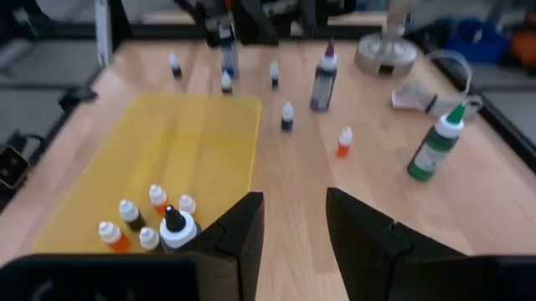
How long is it, the green bottle @ (441, 137)?
A) 20 in
B) 4 in
C) 43 in
D) 9 in
=> B
Given the white cap @ (109, 230) and the green bottle @ (441, 137), return the one farther from the camera.
A) the white cap
B) the green bottle
=> B
I'm wondering whether the green bottle @ (441, 137) is less wide than 2 in.
A) No
B) Yes
=> B
